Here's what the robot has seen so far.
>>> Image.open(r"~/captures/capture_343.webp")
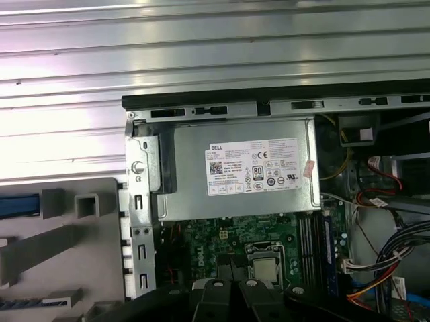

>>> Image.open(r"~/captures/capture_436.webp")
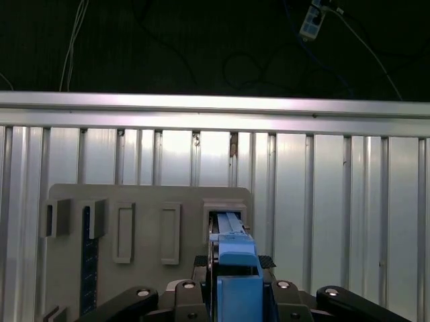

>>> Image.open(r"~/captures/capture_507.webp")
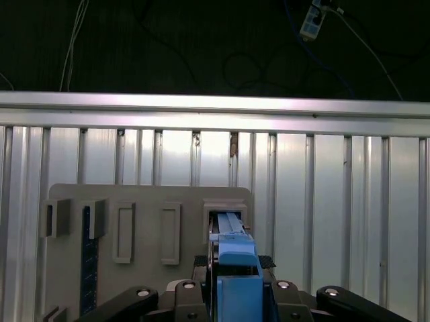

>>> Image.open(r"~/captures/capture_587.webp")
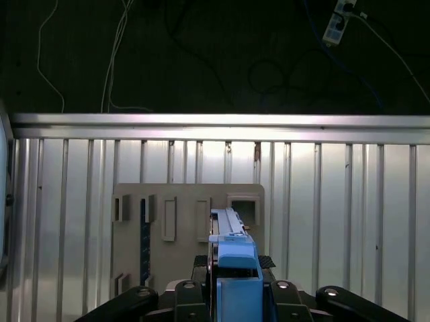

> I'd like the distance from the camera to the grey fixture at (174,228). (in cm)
35.6
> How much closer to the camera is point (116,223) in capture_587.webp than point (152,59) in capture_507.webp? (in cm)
75.7
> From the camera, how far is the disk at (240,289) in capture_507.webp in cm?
11.4
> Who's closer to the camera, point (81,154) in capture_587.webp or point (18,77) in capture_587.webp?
point (81,154) in capture_587.webp
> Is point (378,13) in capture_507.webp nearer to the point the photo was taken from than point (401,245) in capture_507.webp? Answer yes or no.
No.
